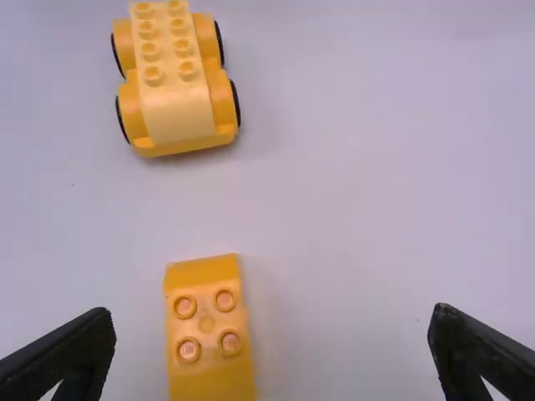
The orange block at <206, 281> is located 4.7 cm from the end effector's fingertips.
